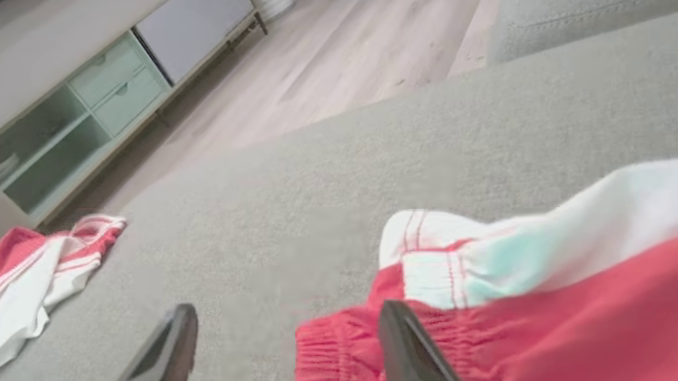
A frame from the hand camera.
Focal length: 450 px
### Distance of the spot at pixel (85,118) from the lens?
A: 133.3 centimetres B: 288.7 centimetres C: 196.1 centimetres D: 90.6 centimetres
C: 196.1 centimetres

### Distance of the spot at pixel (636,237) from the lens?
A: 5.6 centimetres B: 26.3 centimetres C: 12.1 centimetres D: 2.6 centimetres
C: 12.1 centimetres

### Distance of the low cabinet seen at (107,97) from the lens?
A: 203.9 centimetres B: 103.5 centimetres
A: 203.9 centimetres

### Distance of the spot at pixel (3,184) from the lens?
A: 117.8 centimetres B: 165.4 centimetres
B: 165.4 centimetres

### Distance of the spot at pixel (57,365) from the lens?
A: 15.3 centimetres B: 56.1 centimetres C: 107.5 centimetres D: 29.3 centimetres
D: 29.3 centimetres

